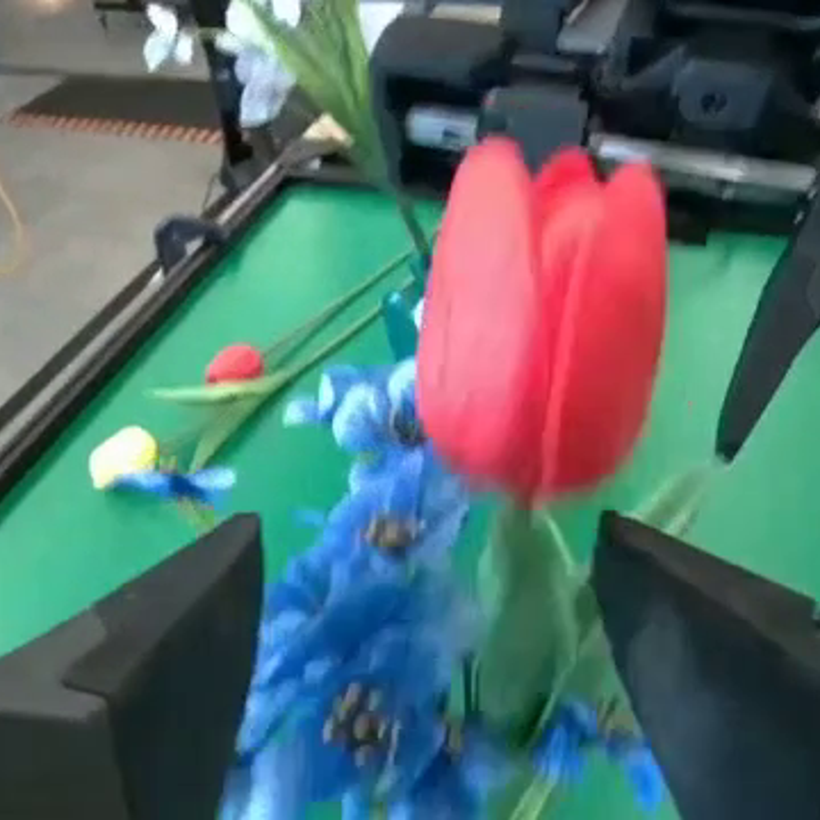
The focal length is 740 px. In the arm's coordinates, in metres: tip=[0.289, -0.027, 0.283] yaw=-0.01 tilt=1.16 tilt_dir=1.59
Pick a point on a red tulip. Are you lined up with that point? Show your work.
Red tulip: at (543, 308)
Going straight down, the gripper lands: below the picture
Gap right in the picture ≈ 0.014 m
Gap up in the picture ≈ 0.010 m
Picture right, in the arm's axes = (cos(yaw), sin(yaw)) = (cos(-0.01), sin(-0.01)) = (1.000, -0.010)
Picture up, in the arm's axes = (-sin(yaw), cos(yaw)) = (0.010, 1.000)
Move = gap right × picture right + gap up × picture up = 0.014 × (1.000, -0.010) + 0.010 × (0.010, 1.000) = (0.014, 0.010) m
New position = tip + move = (0.289, -0.027) + (0.014, 0.010) = (0.303, -0.017) m
Length of the move = √(0.014² + 0.010²) = 0.017 m
Lined up (within 0.02 m)? 0.017 < 0.02, so yes
